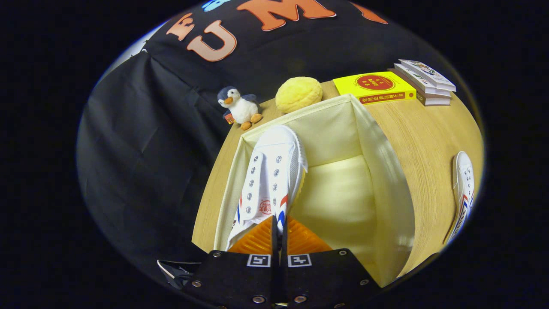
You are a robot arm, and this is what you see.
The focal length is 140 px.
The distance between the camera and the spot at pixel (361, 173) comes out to 9.4 inches.
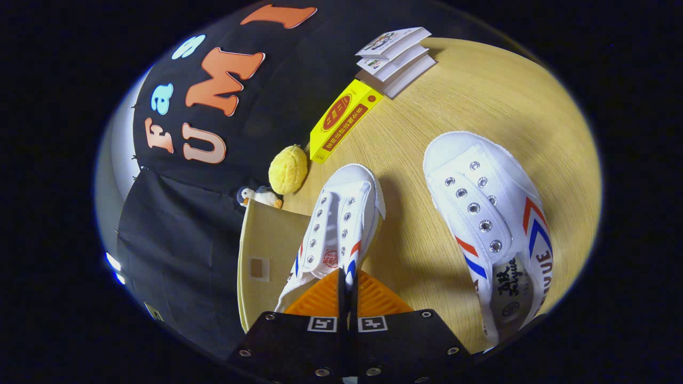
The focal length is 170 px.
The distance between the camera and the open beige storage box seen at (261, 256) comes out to 8.0 inches.
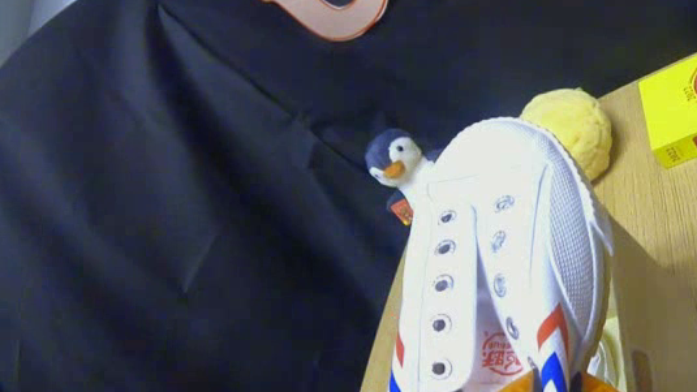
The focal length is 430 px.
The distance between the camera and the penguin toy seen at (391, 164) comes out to 27.8 inches.
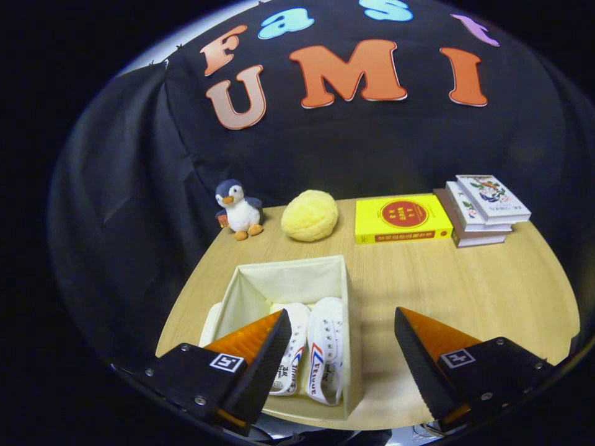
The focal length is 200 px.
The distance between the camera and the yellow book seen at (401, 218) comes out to 19.7 inches.
